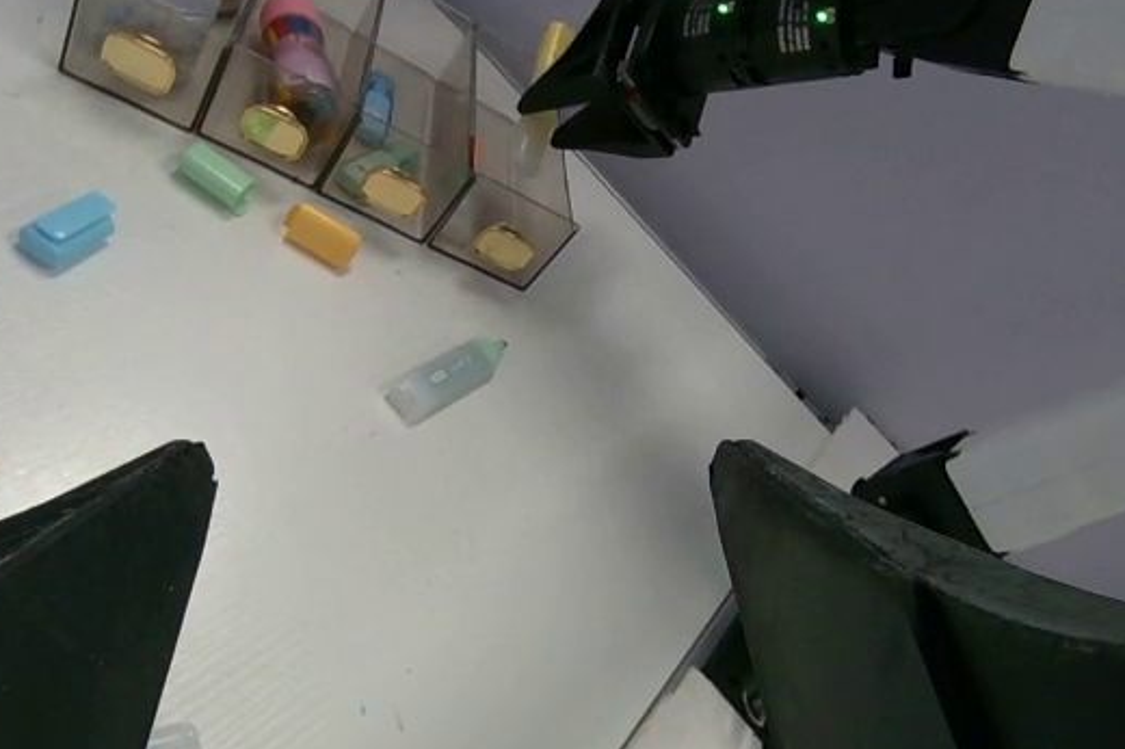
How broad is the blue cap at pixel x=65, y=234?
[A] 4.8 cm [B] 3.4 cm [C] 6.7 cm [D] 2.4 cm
[D] 2.4 cm
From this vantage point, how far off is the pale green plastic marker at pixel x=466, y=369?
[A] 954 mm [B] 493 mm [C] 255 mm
[B] 493 mm
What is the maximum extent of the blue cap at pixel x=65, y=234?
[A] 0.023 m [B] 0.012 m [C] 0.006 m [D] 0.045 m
[D] 0.045 m
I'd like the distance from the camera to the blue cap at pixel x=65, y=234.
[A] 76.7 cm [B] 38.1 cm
[B] 38.1 cm
